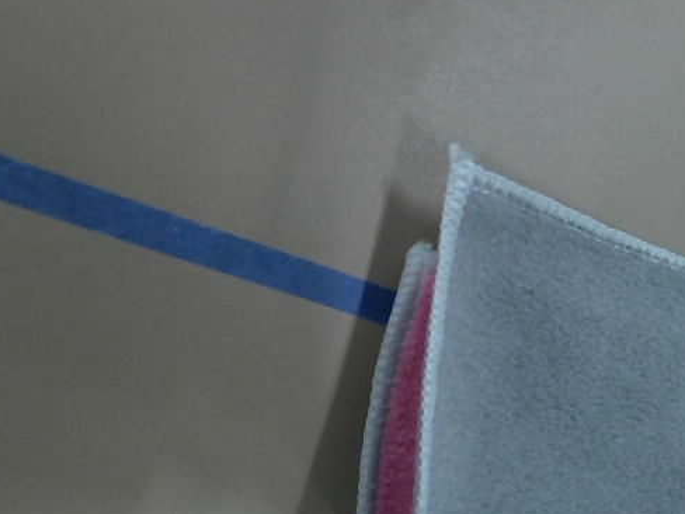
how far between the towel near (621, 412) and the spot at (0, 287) approx. 17.8cm
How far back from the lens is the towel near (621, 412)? approx. 20.2cm
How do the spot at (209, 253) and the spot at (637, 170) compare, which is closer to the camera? the spot at (209, 253)
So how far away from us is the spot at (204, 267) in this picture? approx. 17.0cm
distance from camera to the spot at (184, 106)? approx. 17.0cm
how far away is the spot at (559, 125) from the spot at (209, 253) approx. 11.8cm
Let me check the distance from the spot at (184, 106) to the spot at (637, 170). approx. 14.9cm
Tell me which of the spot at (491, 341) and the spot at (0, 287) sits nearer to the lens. the spot at (0, 287)
